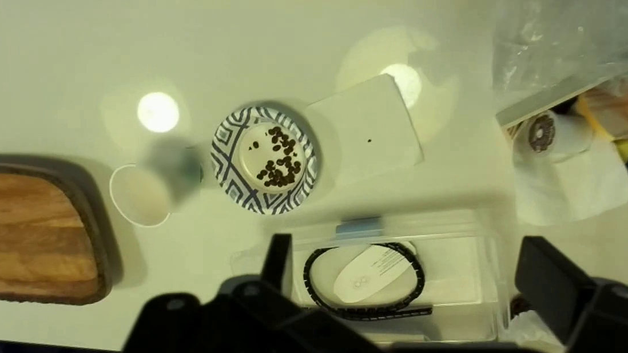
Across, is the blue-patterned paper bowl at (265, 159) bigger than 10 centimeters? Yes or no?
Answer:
yes
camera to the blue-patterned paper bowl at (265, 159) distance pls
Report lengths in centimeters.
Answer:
59.7 centimeters
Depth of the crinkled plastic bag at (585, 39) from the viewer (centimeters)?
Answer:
43.3 centimeters
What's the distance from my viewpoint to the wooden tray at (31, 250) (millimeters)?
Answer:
740 millimeters
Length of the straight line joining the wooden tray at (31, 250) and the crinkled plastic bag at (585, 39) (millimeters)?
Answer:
879 millimeters
